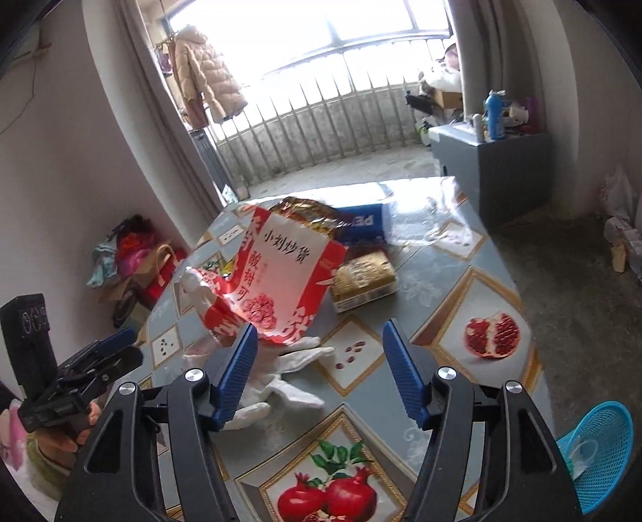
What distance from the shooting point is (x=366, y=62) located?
61.37 inches

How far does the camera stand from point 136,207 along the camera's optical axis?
1.052 metres

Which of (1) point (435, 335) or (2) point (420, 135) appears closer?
(1) point (435, 335)

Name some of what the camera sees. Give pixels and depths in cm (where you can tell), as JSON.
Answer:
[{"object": "tan printed packet", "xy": [363, 283], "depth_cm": 25.6}, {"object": "light blue plastic mesh basket", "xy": [602, 446]}, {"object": "blue-labelled clear plastic bottle", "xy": [363, 227]}]

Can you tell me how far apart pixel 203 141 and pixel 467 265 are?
1891 mm

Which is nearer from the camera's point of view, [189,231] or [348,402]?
[348,402]

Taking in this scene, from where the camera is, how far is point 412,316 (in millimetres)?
234

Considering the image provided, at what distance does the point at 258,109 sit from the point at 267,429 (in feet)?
8.119

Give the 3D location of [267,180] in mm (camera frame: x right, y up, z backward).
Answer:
(-545, 894, -2469)

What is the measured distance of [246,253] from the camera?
13.19 inches

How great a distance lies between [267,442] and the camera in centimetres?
17.9

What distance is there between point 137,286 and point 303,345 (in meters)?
1.205

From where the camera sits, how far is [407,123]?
74.41 inches

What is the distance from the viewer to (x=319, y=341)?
25.1cm

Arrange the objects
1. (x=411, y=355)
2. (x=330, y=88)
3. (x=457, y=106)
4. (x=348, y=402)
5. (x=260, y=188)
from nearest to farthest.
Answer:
(x=411, y=355), (x=348, y=402), (x=457, y=106), (x=330, y=88), (x=260, y=188)

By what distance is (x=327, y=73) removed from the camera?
168.4cm

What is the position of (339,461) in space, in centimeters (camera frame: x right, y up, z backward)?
(1.7, -15.7, -15.1)

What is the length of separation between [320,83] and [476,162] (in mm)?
1700
